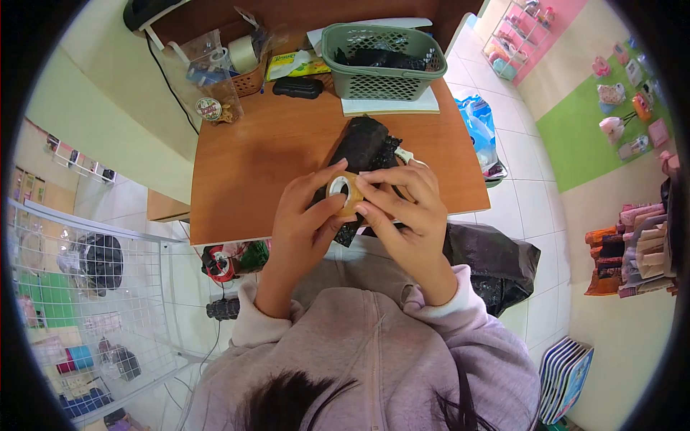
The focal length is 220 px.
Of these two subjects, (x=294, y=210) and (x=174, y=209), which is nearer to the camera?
(x=294, y=210)

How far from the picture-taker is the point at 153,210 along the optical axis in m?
0.62

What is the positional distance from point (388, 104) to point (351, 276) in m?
0.40

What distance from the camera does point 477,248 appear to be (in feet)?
2.88

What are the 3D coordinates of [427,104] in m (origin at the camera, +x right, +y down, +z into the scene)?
(0.174, -0.255, 0.402)

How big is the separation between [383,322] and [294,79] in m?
0.48

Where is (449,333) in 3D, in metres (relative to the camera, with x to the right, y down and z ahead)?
(0.161, 0.172, 0.287)

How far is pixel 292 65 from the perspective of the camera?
0.40m

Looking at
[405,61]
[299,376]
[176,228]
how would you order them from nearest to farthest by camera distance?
[299,376] → [405,61] → [176,228]

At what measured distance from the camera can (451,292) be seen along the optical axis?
0.864 ft

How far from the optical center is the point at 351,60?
0.38 metres

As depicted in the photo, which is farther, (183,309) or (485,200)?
(183,309)

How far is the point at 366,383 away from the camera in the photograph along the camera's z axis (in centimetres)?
19.3

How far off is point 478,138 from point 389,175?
37.9cm

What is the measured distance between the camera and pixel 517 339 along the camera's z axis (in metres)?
0.20

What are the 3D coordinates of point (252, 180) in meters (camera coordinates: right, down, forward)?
(-0.173, -0.079, 0.378)

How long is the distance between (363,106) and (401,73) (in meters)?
0.12

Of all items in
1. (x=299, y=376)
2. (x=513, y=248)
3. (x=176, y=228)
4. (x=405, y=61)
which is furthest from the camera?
(x=176, y=228)

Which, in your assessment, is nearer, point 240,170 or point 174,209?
point 240,170

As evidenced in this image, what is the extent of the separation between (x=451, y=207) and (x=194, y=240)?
1.589ft

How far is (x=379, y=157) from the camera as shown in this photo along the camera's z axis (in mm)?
373

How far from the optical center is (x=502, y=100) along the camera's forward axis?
1.30m

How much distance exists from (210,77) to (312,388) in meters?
0.55
